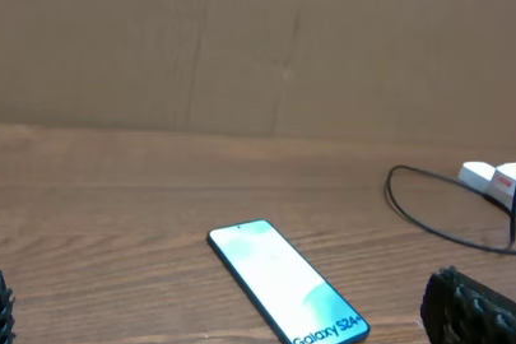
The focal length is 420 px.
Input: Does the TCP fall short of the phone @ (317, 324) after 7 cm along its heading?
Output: Yes
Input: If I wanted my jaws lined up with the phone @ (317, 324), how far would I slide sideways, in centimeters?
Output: right by 8.7
